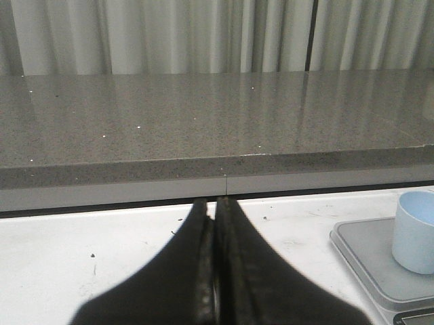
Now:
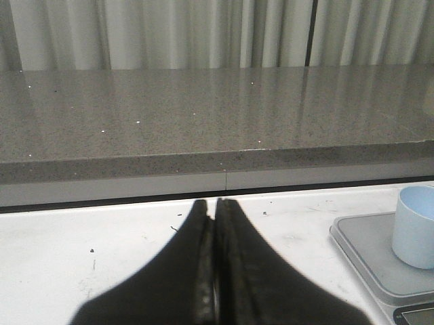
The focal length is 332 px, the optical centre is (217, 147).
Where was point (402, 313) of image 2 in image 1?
[402, 319]
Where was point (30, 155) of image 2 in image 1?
[31, 160]
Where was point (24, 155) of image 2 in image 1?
[26, 160]
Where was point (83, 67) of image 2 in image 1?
[84, 72]
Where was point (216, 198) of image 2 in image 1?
[216, 201]
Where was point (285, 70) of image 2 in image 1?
[286, 74]
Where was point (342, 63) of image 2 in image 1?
[342, 68]
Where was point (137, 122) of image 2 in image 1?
[138, 127]
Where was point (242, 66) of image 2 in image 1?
[242, 71]
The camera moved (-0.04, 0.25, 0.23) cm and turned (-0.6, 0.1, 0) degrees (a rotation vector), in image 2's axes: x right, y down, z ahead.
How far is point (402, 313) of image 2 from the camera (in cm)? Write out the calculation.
In image 1: (402, 319)
Lens distortion: small
Without the rotation = (402, 319) rotated by (0.6, -0.1, 0) degrees = (400, 314)
Shift in x = 400 - 402 = -2 px, too small to triangulate
Depth by eye ≈ 37.6 cm
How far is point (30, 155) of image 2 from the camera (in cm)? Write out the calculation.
In image 1: (31, 160)
Lens distortion: small
Without the rotation = (31, 160) rotated by (0.6, -0.1, 0) degrees = (30, 157)
Shift in y = 157 - 155 = 2 px, too small to triangulate
Depth by eye ≈ 55.9 cm
